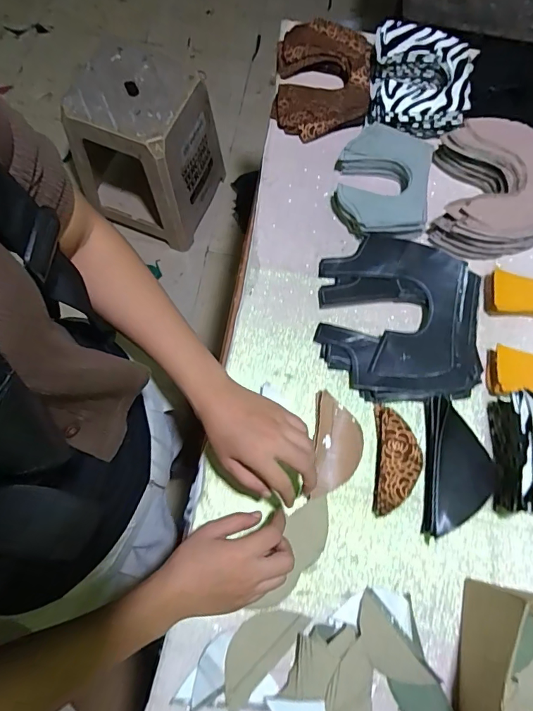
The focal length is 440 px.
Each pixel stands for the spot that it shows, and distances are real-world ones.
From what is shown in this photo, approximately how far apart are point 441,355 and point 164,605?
0.39m

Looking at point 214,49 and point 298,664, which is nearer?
point 298,664

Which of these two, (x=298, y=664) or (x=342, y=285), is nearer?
(x=298, y=664)

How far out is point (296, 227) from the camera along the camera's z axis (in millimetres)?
598

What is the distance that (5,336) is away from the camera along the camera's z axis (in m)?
0.24

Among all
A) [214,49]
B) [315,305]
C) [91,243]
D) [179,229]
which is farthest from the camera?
[214,49]

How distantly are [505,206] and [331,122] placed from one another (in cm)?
26.1

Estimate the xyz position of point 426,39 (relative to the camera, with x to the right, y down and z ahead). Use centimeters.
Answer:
(22.5, -44.6, 62.2)

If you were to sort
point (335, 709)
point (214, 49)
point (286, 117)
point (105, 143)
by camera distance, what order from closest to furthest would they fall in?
point (335, 709)
point (286, 117)
point (105, 143)
point (214, 49)

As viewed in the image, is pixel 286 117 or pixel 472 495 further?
pixel 286 117

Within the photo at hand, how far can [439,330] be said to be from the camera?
541 mm

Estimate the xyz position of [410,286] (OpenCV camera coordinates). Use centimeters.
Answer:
(18.0, -8.7, 55.4)

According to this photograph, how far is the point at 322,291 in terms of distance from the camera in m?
0.57

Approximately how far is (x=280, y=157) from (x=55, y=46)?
1.47 metres

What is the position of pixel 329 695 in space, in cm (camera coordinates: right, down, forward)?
(6.0, 32.5, 42.8)

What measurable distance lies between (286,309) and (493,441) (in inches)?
11.41

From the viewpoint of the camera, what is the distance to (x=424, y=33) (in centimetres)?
62.3

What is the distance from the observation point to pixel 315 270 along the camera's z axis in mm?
583

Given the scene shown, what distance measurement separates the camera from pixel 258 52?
5.210ft

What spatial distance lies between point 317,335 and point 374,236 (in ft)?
0.49

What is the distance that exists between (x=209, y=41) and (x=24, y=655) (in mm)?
1860

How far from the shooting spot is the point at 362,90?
63.3cm

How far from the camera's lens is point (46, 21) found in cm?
156.3
